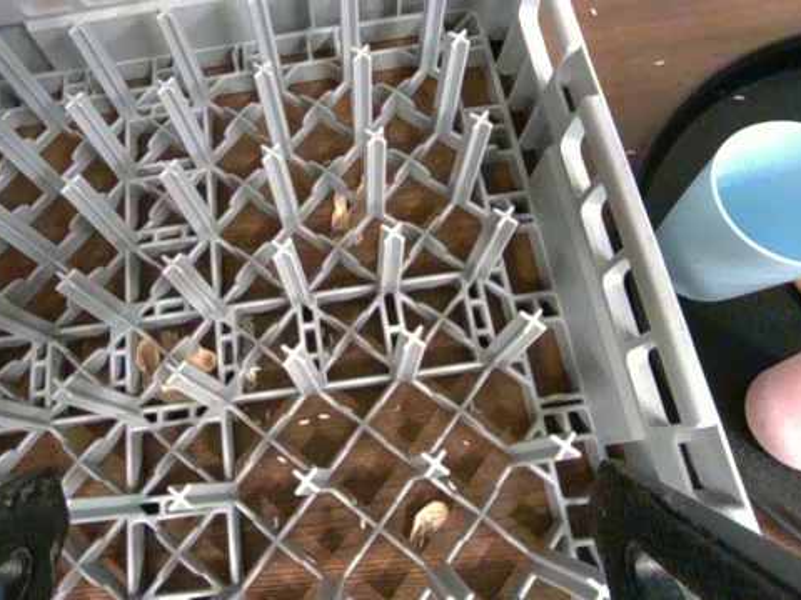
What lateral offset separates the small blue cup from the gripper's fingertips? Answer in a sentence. That's 24.0 centimeters to the right.
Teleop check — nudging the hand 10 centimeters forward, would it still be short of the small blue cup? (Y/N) Y
